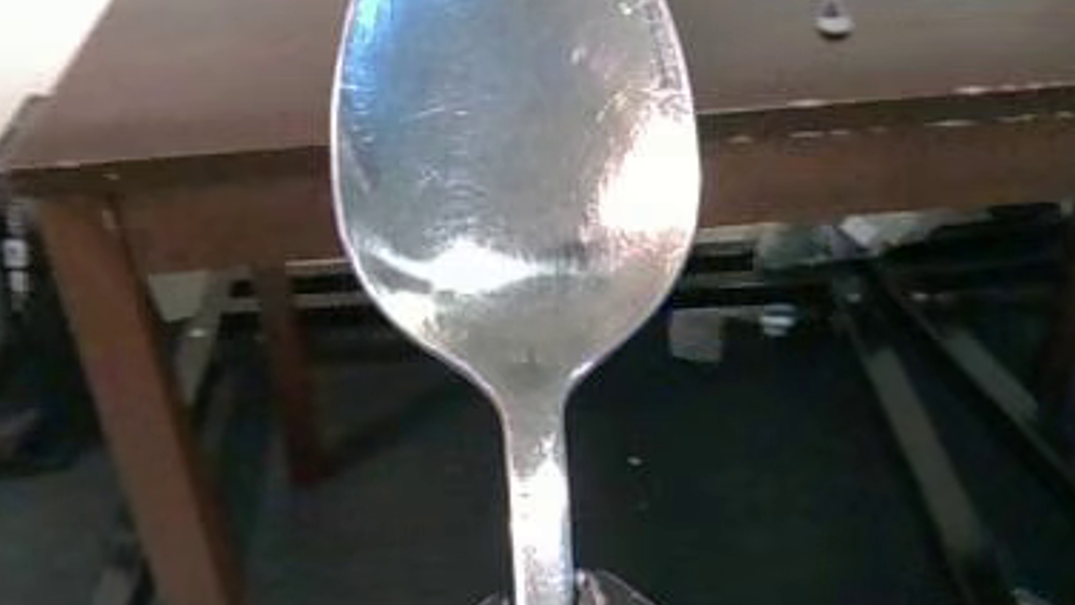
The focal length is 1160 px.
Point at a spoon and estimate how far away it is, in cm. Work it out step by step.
Position in the image: (511, 98)
Opposite edges: (355, 268), (680, 268)
Size in the image = 680 - 355 = 325 px
Physical size ≈ 3.6 cm
Distance from the camera = focal length × physical size / size in the image = 1160 × 3.6 / 325 = 12.8 cm
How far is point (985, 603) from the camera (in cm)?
99.2
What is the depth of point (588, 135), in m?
0.126
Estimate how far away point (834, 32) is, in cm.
62.9
